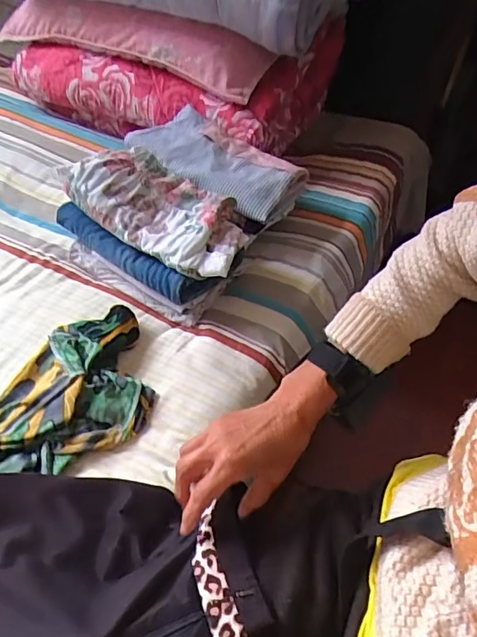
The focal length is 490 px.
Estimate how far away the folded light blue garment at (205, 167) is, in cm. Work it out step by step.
Opposite edges: (138, 130), (283, 209)
Physical span ≈ 28.6 cm
Apparent span = √((283 − 138)² + (209 − 130)²) = 165 px
Depth = focal length × physical span ÷ apparent span = 490 × 28.6 ÷ 165 = 84.9 cm
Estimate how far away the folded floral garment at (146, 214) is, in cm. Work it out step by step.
Opposite edges: (75, 164), (236, 253)
Physical span ≈ 27.2 cm
Apparent span = √((236 − 75)² + (253 − 164)²) = 184 px
Depth = focal length × physical span ÷ apparent span = 490 × 27.2 ÷ 184 = 72.4 cm
